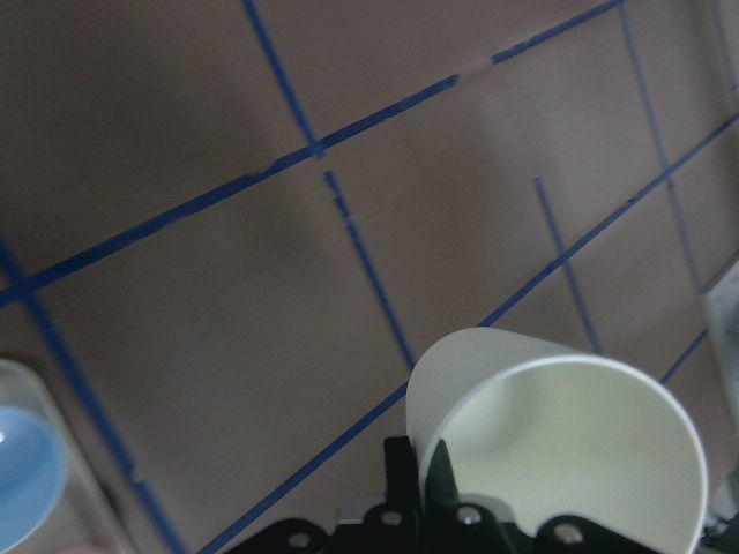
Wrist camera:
Seen from the camera, the spot at pixel column 437, row 367 lies at a depth of 18 centimeters.
From the viewpoint of this photo, the spot at pixel column 207, row 435 is 43 centimeters away.
The vector from the spot at pixel column 437, row 367 to the spot at pixel column 207, row 435 has a length of 31 centimeters.
